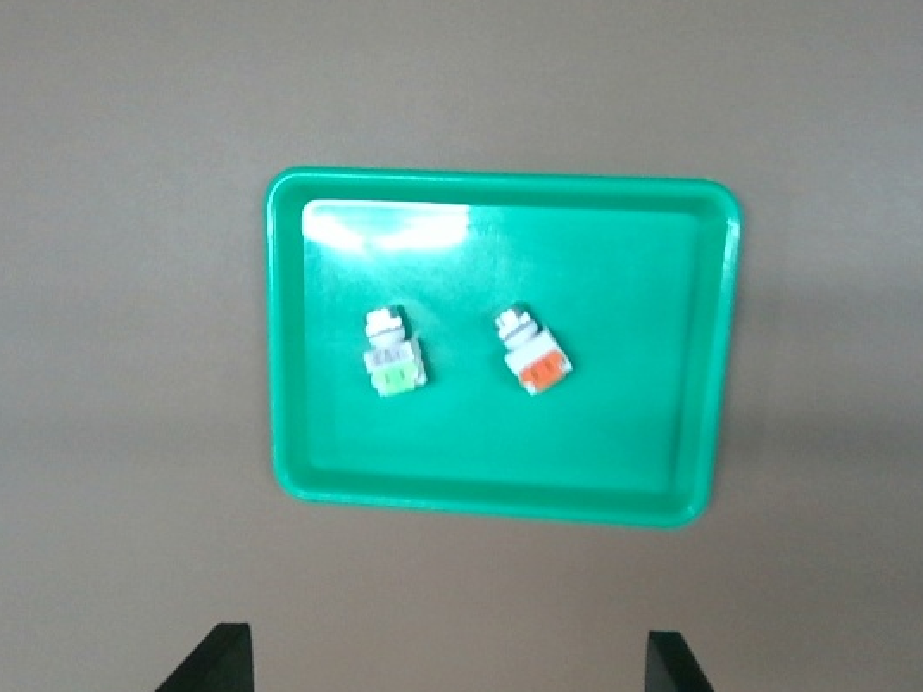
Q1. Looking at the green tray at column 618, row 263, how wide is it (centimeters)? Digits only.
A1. 33.6

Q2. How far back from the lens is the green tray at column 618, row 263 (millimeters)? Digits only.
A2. 491

